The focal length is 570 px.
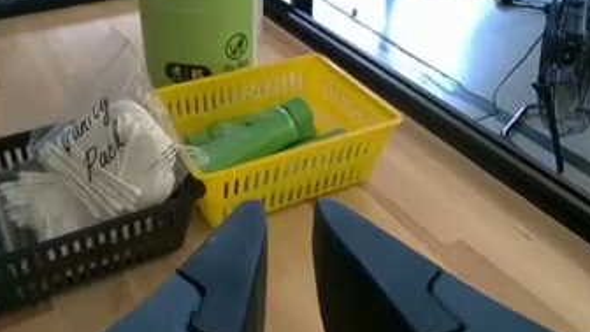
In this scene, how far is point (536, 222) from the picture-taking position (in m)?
0.406

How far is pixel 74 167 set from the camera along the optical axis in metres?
0.330

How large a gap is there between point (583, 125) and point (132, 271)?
79.16 inches

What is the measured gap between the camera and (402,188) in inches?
16.82

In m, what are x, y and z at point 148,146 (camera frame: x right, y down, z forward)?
(-0.083, -0.011, 0.317)

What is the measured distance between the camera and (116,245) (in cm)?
32.3

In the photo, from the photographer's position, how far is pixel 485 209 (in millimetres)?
413

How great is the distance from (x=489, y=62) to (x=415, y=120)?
2137 millimetres

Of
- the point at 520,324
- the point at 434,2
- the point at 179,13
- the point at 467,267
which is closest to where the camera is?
the point at 520,324

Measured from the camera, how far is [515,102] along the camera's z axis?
2.210 metres

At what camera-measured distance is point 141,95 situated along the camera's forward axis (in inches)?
12.95

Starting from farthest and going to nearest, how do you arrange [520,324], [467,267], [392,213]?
[392,213]
[467,267]
[520,324]

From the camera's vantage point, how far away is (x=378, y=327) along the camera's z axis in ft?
0.240

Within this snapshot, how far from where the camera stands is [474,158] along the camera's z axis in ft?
1.498

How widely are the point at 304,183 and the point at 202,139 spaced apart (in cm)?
8.0

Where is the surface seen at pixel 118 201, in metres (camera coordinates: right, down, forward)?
(-0.100, 0.020, 0.316)

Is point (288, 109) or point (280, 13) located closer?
point (288, 109)

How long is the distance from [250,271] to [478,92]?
2.318 metres

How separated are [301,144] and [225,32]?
12.1cm

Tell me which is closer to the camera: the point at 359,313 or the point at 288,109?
the point at 359,313

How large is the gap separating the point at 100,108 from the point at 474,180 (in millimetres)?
275

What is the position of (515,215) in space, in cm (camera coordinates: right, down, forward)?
(15.0, 3.3, 41.2)

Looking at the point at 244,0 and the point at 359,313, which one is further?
the point at 244,0
